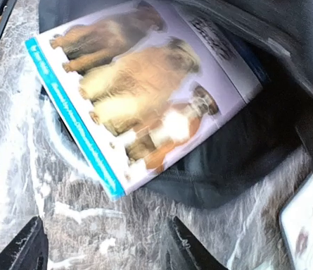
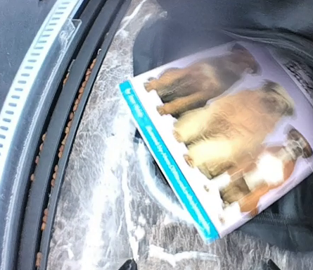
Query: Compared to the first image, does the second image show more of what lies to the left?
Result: yes
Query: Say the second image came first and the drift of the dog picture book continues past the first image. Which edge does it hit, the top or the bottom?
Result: the top
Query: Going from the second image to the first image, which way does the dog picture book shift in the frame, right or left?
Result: left
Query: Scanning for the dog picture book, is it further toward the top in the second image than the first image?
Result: no
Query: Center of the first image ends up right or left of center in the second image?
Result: right
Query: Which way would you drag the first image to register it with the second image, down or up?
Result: down
